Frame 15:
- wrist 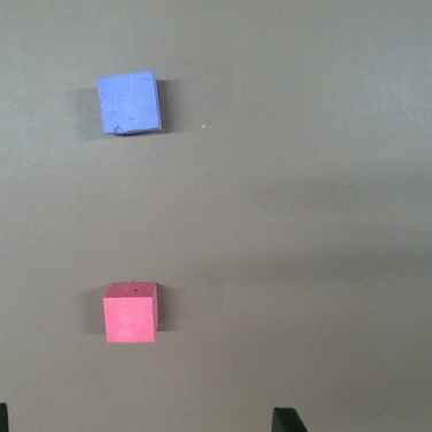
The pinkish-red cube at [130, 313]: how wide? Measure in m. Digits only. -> 0.065
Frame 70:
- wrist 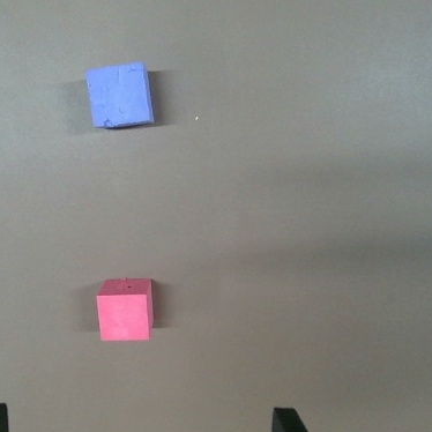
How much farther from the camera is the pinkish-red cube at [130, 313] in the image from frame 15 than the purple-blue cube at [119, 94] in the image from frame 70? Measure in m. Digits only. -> 0.081
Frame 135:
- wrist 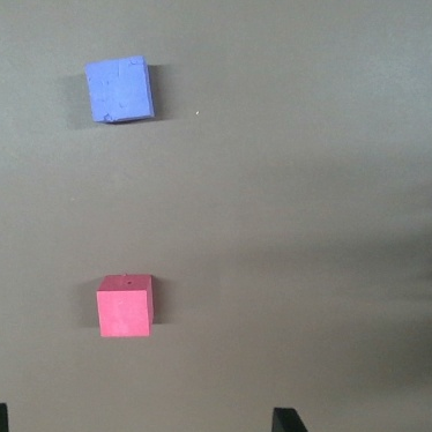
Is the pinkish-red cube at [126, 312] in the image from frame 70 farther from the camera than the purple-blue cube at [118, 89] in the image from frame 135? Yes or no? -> Yes.
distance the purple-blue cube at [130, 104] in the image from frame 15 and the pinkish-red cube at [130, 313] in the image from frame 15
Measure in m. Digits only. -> 0.241
